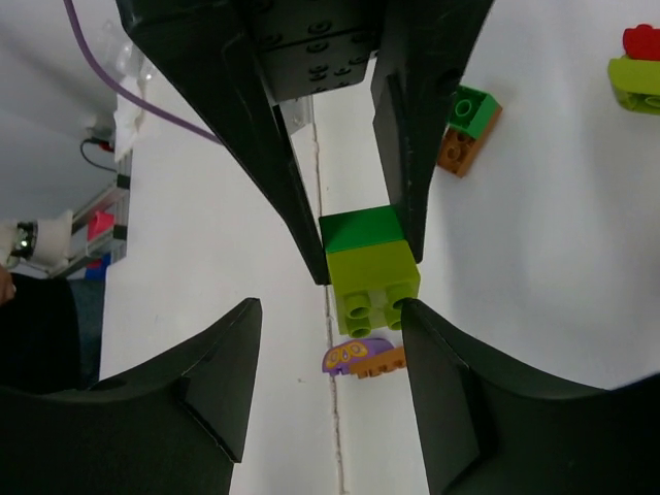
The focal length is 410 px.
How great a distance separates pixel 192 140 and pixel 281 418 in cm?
46.4

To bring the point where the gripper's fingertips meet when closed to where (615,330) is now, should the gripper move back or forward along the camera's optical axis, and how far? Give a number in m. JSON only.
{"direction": "forward", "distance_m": 0.105}

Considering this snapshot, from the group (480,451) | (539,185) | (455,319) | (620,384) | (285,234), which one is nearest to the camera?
(480,451)

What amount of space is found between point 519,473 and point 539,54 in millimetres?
338

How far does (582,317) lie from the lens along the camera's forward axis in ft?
0.88

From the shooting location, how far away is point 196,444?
8.3cm

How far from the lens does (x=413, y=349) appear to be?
132 mm

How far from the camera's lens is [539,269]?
0.29 metres

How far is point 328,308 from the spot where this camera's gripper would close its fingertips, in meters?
0.27

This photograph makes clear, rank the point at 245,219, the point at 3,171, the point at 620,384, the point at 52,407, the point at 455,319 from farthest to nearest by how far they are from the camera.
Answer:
1. the point at 3,171
2. the point at 245,219
3. the point at 455,319
4. the point at 620,384
5. the point at 52,407

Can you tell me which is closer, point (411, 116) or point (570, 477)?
point (570, 477)

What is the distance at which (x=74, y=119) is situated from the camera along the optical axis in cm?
114.6

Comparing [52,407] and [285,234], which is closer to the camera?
[52,407]

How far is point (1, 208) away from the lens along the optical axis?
55.08 inches

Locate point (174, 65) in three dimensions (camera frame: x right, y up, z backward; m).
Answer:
(-0.037, 0.042, -0.091)

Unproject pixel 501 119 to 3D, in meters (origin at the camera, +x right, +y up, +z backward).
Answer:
(0.132, 0.108, -0.325)

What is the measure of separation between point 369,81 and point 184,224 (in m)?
0.38

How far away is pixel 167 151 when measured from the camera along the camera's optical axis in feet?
2.38

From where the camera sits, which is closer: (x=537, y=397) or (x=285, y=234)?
(x=537, y=397)

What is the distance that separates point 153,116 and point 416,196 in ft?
2.61

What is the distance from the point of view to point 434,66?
0.11m

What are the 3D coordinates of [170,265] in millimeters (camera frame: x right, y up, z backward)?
(-269, -21, -652)

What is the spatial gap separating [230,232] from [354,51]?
0.44 metres

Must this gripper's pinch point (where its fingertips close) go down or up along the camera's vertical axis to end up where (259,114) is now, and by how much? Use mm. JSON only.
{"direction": "up", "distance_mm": 59}

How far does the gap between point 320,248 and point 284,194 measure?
0.03 m

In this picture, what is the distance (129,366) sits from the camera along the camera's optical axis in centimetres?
69.9

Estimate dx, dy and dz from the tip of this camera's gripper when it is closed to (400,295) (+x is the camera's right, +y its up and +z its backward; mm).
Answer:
(26, 6, 0)
